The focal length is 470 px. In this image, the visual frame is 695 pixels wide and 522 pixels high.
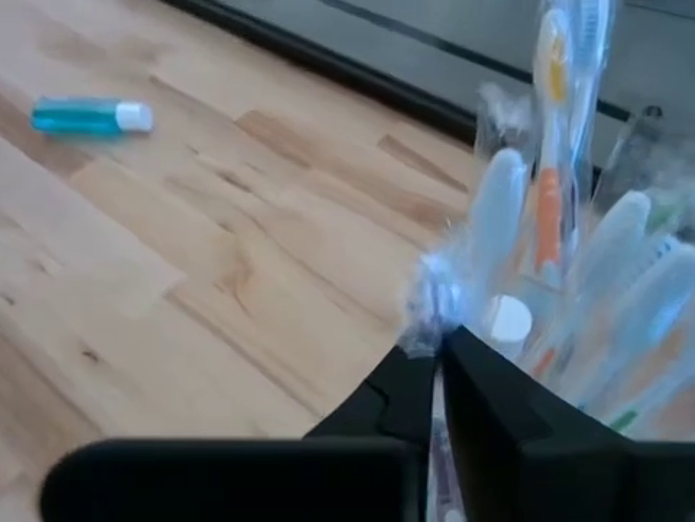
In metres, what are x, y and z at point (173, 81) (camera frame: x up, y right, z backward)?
(0.169, -0.164, -0.461)

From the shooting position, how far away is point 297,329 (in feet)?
0.987

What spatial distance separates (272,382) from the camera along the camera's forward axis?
28.2cm

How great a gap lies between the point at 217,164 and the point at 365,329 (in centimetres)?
19.3

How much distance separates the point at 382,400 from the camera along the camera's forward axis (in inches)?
2.69

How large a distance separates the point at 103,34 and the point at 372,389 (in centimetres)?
57.3

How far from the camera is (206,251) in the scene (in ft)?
1.121

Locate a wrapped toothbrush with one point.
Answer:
(439,296)

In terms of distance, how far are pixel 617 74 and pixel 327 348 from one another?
2.105m

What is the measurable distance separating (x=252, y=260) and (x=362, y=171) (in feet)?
0.373

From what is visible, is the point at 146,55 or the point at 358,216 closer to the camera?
the point at 358,216

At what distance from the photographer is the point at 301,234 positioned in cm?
34.5

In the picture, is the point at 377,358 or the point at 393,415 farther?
the point at 377,358

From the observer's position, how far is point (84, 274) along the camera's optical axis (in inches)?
13.24

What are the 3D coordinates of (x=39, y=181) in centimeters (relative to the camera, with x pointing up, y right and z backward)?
(6.2, -24.0, -39.1)

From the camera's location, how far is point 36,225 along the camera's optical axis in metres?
0.364

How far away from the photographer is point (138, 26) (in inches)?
20.50

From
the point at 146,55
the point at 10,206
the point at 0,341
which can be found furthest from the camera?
the point at 146,55
